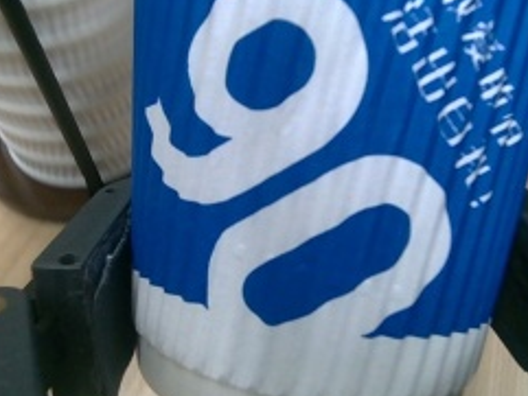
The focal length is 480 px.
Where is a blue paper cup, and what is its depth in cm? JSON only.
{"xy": [349, 36], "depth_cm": 5.3}
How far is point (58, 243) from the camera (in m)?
0.072
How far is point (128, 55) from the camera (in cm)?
18.2
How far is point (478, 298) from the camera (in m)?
0.067
